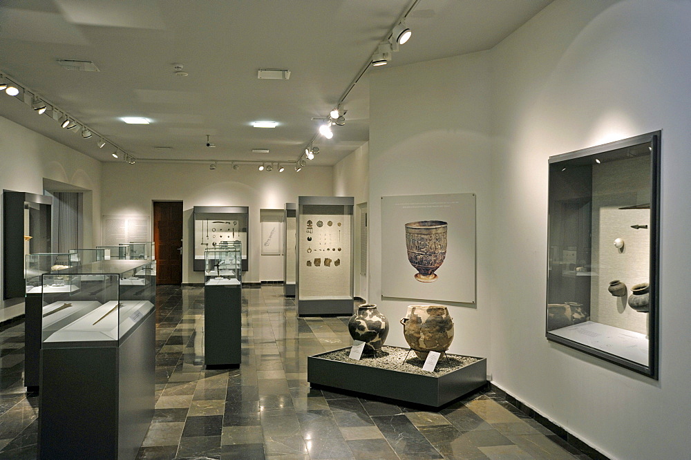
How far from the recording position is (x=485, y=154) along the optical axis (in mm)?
6117

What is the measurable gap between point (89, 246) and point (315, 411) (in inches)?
509

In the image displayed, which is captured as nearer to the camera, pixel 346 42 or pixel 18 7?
pixel 18 7

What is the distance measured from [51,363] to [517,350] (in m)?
4.09

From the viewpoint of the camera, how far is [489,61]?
610 cm

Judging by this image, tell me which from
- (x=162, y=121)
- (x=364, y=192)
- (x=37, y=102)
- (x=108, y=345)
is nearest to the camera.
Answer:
(x=108, y=345)

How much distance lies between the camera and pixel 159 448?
425cm

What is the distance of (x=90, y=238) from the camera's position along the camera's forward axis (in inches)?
628

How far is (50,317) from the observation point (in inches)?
134

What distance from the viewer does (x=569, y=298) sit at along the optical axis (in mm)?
4586

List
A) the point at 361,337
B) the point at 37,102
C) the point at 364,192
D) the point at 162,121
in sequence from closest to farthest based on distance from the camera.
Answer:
the point at 361,337 → the point at 37,102 → the point at 162,121 → the point at 364,192

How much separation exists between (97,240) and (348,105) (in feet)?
35.4

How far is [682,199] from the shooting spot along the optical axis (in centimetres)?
332

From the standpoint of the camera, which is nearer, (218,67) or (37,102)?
(218,67)

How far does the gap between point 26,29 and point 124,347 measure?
374 centimetres

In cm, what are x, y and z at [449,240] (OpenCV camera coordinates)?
(118, 12, 630)

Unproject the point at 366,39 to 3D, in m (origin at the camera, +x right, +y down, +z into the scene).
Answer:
(0.22, -2.02, 5.86)

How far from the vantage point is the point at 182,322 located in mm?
10211

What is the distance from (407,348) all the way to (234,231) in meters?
11.8

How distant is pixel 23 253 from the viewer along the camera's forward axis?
32.1 ft

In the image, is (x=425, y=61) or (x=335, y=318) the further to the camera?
(x=335, y=318)

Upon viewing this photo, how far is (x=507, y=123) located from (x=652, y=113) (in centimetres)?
217

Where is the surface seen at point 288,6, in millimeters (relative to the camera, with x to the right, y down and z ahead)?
(-514, -2017, 4992)
